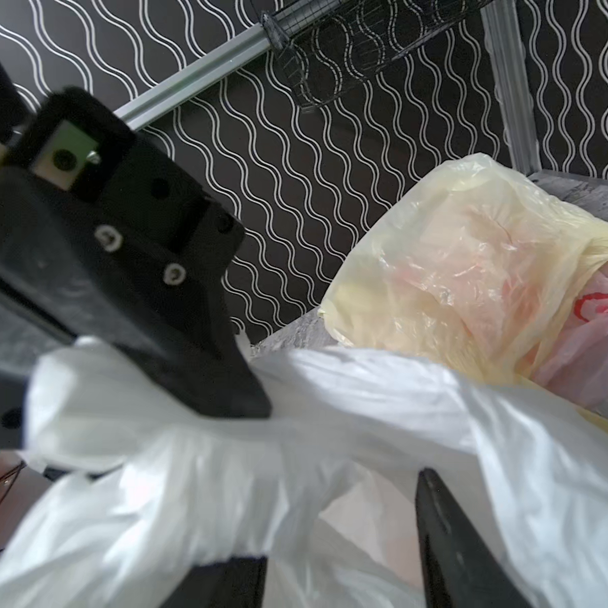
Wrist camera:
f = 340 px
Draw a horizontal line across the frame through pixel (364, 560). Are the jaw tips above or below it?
Above.
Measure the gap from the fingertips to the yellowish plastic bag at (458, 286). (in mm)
346 mm.
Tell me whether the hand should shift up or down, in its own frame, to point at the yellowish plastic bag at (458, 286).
Down.
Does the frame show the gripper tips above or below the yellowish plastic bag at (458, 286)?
Below.
